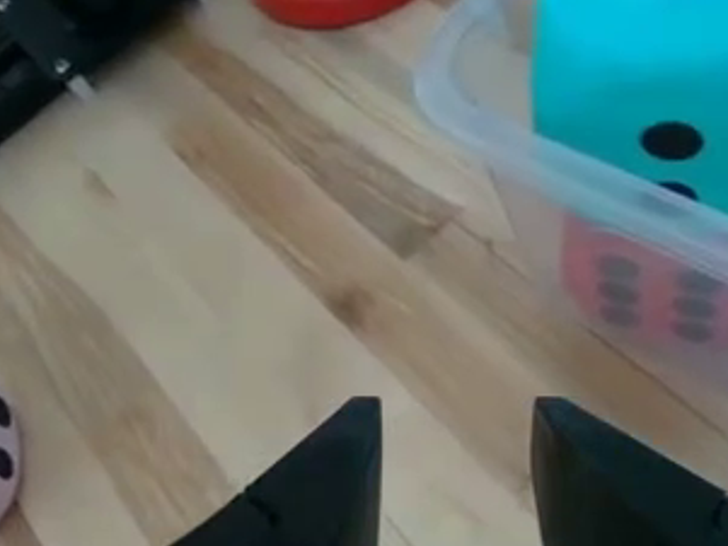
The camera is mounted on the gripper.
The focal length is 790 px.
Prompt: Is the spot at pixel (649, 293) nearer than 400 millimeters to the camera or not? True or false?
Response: true

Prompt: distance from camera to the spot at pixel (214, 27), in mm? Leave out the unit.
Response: 533

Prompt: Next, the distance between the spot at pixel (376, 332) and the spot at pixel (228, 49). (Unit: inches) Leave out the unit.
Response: 9.5

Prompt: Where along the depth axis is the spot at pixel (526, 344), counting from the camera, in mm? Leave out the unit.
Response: 352

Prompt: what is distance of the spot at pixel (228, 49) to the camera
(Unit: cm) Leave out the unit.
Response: 51.7

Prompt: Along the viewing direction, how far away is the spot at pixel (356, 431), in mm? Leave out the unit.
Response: 92

